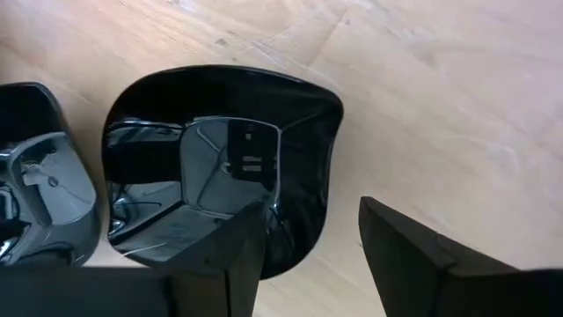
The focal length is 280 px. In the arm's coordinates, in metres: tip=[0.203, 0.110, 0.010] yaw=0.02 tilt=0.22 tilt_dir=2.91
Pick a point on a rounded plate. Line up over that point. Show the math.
Rounded plate: pixel (220, 167)
Spot straight below the gripper: (310, 205)
Gap right in the picture ≈ -0.036 m
Gap up in the picture ≈ 0.014 m
Picture right, in the arm's axes = (cos(yaw), sin(yaw)) = (cos(0.02), sin(0.02)) = (1.000, 0.020)
Picture up, in the arm's axes = (-sin(yaw), cos(yaw)) = (-0.020, 1.000)
Move = gap right · picture right + gap up · picture up = -0.036 · (1.000, 0.020) + 0.014 · (-0.020, 1.000) = (-0.036, 0.013) m
Goal = tip + move = (0.203, 0.110) + (-0.036, 0.013) = (0.167, 0.123) m
Length of the move = √((-0.036)² + 0.013²) = 0.038 m
Lined up to begin with (within 0.02 m)? 0.038 ≥ 0.02, so no
